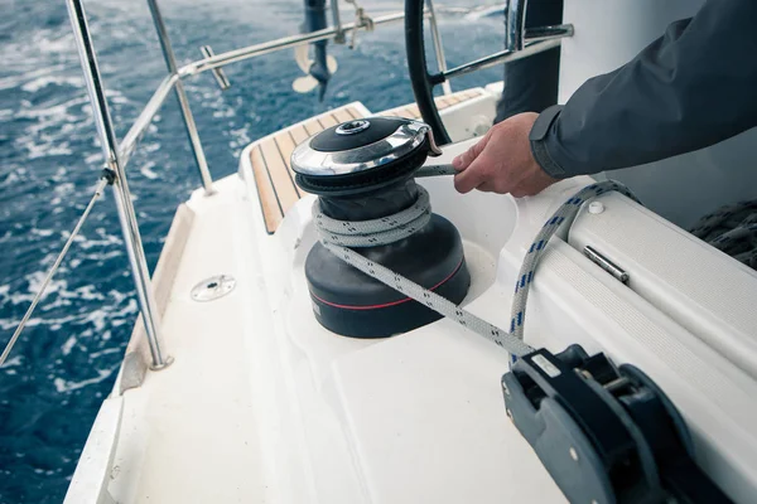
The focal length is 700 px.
The width across the black winch drum works out to 14.6 centimeters.
Lengthwise, the black winch drum comes in at around 22.8 centimeters.
At its longest, the chrome winch top measures roughly 14.2 centimeters.
Measured from the camera, the black winch drum is 71.9 centimeters away.
